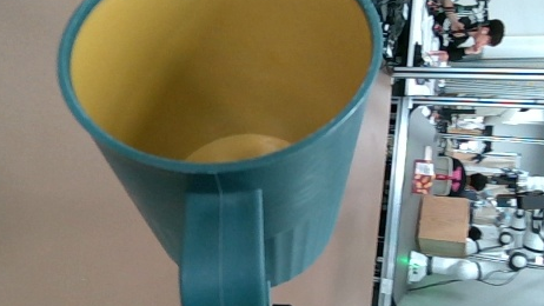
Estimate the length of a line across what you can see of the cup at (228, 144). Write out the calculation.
Physical size ≈ 7.0 cm
Edge pixels: (131, 199), (377, 63)
Size in pixels = √((377 - 131)² + (199 - 63)²) = 281 px
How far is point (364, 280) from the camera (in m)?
1.729
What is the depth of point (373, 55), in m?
0.114
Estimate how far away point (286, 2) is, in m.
0.142
